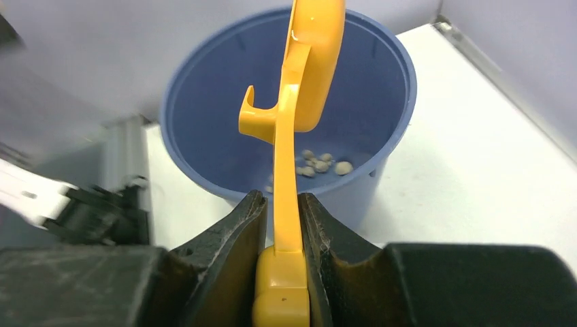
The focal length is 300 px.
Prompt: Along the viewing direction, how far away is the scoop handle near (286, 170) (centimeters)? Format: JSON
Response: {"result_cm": 12.2}

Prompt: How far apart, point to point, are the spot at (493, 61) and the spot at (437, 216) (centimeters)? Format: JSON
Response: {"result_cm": 37.5}

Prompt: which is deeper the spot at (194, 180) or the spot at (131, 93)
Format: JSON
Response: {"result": "spot at (131, 93)"}

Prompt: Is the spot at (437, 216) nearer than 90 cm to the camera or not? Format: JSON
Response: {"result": true}

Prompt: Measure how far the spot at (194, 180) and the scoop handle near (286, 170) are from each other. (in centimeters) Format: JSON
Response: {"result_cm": 14.4}

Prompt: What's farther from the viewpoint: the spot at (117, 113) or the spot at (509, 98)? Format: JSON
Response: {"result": "spot at (117, 113)"}

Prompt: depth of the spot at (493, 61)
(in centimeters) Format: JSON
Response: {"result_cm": 60.0}

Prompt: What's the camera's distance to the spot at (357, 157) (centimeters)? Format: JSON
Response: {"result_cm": 50.5}

